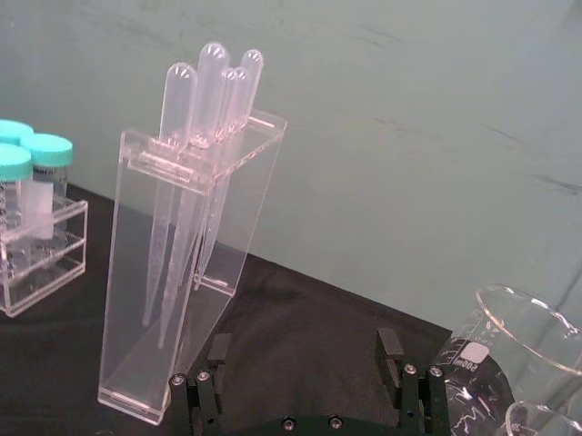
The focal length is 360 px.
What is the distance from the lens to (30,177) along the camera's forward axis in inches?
10.36

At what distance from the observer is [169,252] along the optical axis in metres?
0.188

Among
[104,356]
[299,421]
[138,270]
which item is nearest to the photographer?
[299,421]

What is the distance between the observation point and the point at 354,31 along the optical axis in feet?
2.096

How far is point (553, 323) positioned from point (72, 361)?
38.1cm

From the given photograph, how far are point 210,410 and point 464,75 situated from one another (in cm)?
68.9

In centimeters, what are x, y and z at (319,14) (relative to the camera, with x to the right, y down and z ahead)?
(5.4, -36.9, 64.1)

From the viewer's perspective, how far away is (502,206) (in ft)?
2.312

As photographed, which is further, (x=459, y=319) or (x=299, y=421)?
(x=459, y=319)

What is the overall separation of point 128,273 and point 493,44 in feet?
2.226

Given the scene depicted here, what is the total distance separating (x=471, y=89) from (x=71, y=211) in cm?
64.9

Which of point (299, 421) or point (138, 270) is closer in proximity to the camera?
point (299, 421)

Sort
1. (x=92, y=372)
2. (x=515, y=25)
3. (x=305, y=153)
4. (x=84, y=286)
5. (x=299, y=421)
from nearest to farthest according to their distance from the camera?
(x=299, y=421) → (x=92, y=372) → (x=84, y=286) → (x=515, y=25) → (x=305, y=153)

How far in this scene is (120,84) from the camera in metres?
0.780

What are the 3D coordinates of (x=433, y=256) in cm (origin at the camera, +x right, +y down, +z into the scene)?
(31.8, 8.3, 78.9)

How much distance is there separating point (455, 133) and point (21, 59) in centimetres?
94.9

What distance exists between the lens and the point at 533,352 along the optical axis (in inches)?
10.56

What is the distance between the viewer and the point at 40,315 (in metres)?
0.285

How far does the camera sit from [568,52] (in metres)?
0.585

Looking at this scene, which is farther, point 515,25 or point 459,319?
point 459,319

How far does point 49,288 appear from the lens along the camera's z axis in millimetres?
307

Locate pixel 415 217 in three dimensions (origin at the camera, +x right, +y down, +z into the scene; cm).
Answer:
(26.7, -0.3, 75.9)

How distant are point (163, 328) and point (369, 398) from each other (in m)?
0.205
